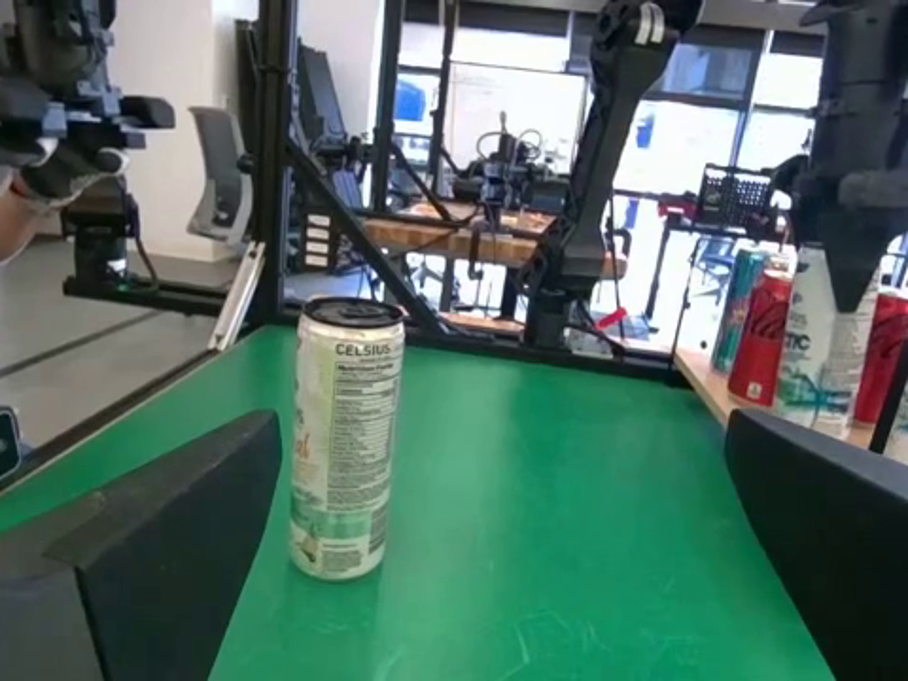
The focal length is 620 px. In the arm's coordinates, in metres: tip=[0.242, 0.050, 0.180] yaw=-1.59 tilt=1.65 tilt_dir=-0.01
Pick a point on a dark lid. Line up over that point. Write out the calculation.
Dark lid: pixel (352, 313)
Where the gripper would land: below the image
Gap right in the image ≈ -0.064 m
Gap up in the image ≈ 0.225 m
Image right, in the arm's axes = (cos(yaw), sin(yaw)) = (cos(-1.59), sin(-1.59)) = (-0.019, -1.000)
Image up, in the arm's axes = (-sin(yaw), cos(yaw)) = (1.000, -0.019)
Move = gap right × image right + gap up × image up = -0.064 × (-0.019, -1.000) + 0.225 × (1.000, -0.019) = (0.226, 0.060) m
New position = tip + move = (0.242, 0.050) + (0.226, 0.060) = (0.468, 0.110) m
Length of the move = √(0.226² + 0.060²) = 0.234 m
Lined up already (within 0.02 m)? 0.234 ≥ 0.02, so no
